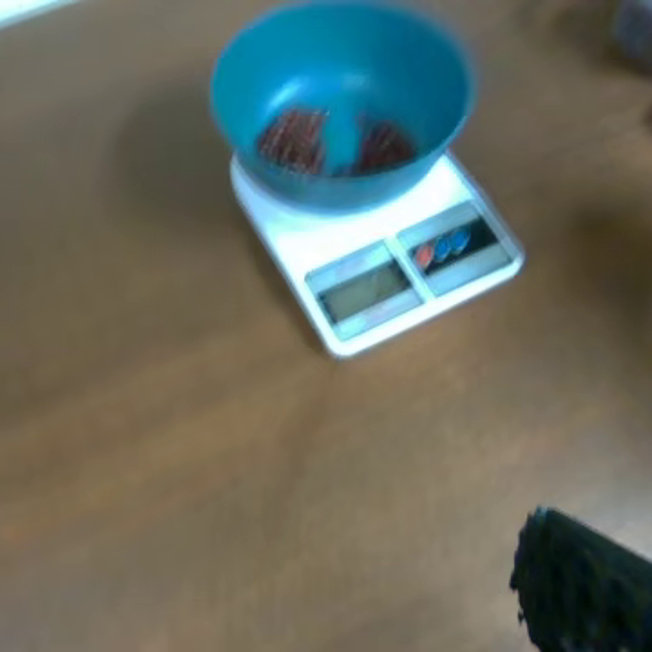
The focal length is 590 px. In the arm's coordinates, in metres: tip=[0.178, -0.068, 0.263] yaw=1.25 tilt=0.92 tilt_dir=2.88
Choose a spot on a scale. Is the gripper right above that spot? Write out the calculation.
Scale: pixel (384, 263)
Where the gripper would land: (289, 596)
Offset right in the picture ≈ 0.070 m
Offset up in the picture ≈ 0.211 m
Picture right, in the arm's axes = (cos(yaw), sin(yaw)) = (cos(1.25), sin(1.25)) = (0.315, 0.949)
Picture up, in the arm's axes = (-sin(yaw), cos(yaw)) = (-0.949, 0.315)
Move = offset right * picture right + offset up * picture up = 0.070 * (0.315, 0.949) + 0.211 * (-0.949, 0.315) = (-0.178, 0.133) m
New position = tip + move = (0.178, -0.068) + (-0.178, 0.133) = (0.000, 0.065) m
Distance to move = sqrt((-0.178)^2 + 0.133^2) = 0.222 m
Lined up (within 0.02 m)? 0.222 >= 0.02, so no
